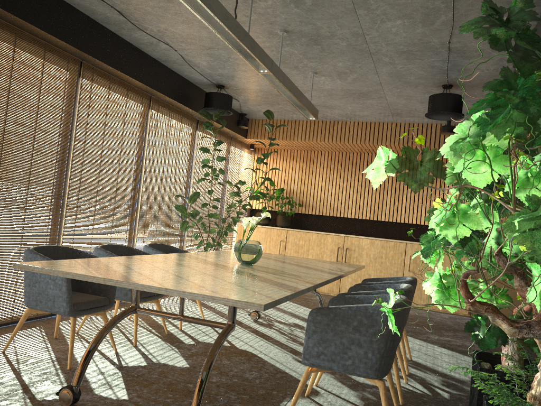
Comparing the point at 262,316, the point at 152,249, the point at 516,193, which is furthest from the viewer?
the point at 262,316

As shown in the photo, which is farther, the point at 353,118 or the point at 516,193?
the point at 353,118

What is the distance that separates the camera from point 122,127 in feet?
21.1

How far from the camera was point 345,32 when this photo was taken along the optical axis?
5.06m

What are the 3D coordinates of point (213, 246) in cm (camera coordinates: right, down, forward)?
(-108, 82, 879)

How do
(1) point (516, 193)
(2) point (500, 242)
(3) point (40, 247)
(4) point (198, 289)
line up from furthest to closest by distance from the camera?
(3) point (40, 247) → (4) point (198, 289) → (2) point (500, 242) → (1) point (516, 193)

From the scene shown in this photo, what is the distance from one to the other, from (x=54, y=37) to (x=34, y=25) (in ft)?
0.86

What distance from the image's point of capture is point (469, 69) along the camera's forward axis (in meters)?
5.77

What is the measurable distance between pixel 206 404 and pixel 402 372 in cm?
195

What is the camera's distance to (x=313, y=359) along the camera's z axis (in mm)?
3200

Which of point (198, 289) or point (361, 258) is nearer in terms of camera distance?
point (198, 289)

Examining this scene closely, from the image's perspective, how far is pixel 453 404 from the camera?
3977 millimetres

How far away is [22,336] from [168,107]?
4.10 meters

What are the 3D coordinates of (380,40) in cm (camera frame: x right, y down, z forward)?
(121, -180, 518)

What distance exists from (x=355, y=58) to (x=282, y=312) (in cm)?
386

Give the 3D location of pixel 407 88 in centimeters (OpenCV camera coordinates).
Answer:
(198, -165, 678)

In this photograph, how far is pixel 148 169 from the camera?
23.3ft

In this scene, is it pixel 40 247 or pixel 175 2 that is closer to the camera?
pixel 40 247

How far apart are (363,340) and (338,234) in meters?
6.58

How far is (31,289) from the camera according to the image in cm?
406

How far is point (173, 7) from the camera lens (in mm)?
4891

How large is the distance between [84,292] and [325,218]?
6.78 meters

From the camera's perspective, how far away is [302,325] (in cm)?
648
